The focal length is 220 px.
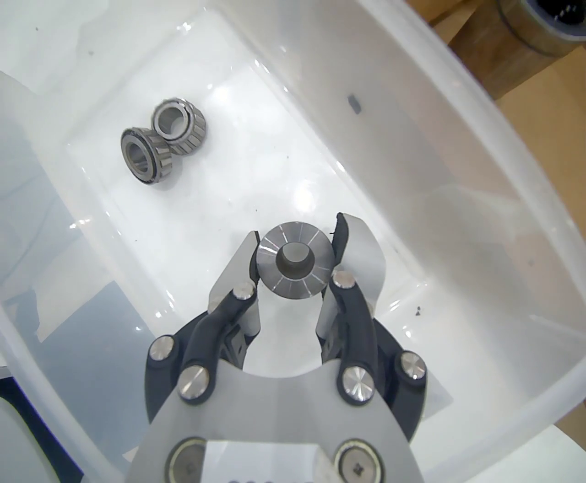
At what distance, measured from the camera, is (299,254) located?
0.107 meters

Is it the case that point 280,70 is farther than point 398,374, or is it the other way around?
point 280,70

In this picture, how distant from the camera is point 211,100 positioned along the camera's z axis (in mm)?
165

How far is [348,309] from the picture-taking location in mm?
77

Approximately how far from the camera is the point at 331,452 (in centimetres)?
4.5

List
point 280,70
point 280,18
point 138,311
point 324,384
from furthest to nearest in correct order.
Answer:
point 138,311 → point 280,70 → point 280,18 → point 324,384

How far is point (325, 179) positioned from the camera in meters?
0.159

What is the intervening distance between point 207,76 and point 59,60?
154 mm

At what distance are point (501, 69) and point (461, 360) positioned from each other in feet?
0.606

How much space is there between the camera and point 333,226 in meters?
0.160

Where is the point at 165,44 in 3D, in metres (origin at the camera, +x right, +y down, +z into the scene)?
(-0.098, -0.150, 0.166)

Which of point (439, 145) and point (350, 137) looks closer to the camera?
point (439, 145)

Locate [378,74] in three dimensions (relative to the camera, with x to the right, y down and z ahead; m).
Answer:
(0.033, -0.057, 0.077)

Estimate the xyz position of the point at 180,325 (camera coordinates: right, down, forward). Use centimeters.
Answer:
(-8.4, 7.4, 16.9)

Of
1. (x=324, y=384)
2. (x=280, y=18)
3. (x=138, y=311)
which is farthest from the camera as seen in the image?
(x=138, y=311)

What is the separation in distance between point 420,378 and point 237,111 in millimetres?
185

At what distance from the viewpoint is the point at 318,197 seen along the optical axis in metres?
0.160

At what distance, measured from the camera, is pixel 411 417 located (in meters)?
0.056

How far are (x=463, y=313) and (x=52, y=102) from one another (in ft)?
1.245

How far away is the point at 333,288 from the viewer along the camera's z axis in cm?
8.5

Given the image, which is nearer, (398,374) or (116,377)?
(398,374)

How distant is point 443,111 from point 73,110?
26.9 cm
